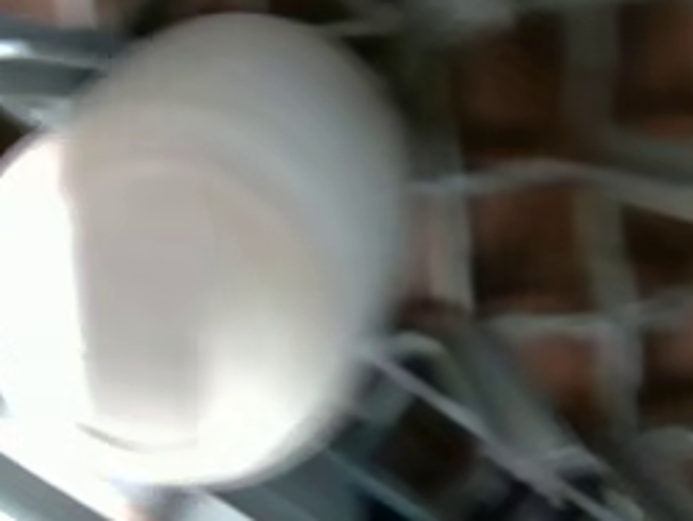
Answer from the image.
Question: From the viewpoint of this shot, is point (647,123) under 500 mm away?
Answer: Yep

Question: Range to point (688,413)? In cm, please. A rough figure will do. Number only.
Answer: 23

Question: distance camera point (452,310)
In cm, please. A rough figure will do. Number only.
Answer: 22

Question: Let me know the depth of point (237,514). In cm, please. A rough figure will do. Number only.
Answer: 17

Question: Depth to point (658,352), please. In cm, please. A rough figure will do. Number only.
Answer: 23

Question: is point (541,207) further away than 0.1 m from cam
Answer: Yep

